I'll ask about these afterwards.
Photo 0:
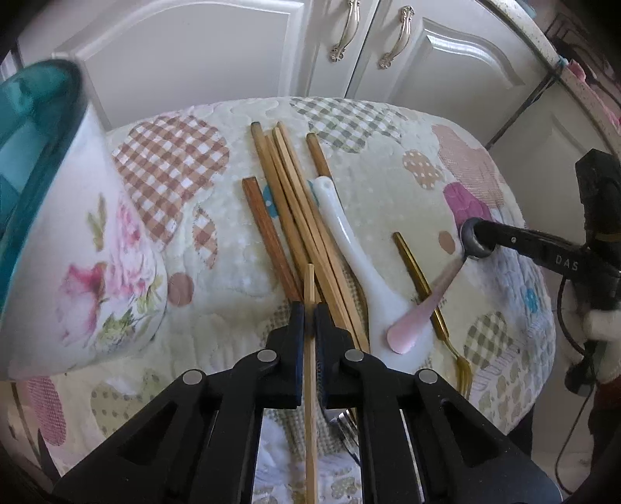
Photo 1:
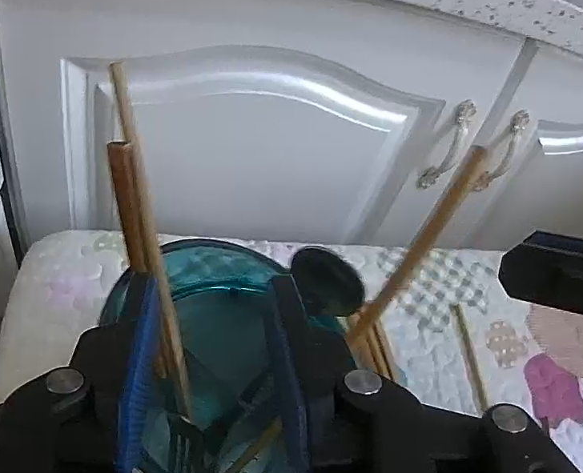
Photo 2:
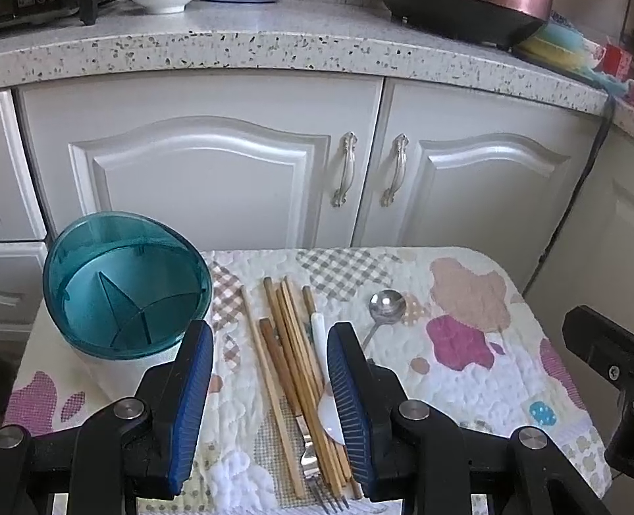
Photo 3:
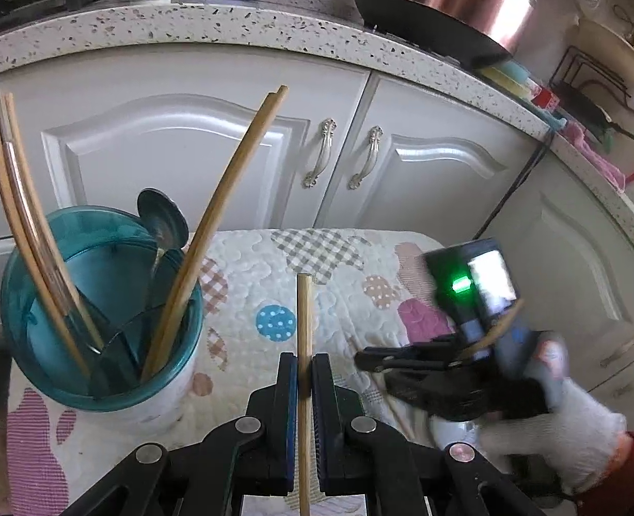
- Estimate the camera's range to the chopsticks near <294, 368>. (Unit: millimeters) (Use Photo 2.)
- roughly 366 millimetres
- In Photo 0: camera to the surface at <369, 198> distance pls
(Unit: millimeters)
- roughly 178 millimetres
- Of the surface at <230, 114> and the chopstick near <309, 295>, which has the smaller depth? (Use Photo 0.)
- the chopstick near <309, 295>
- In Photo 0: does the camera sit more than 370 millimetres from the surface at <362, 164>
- no
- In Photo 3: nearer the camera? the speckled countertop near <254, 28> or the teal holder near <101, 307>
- the teal holder
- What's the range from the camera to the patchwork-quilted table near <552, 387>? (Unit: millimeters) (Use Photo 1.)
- roughly 399 millimetres
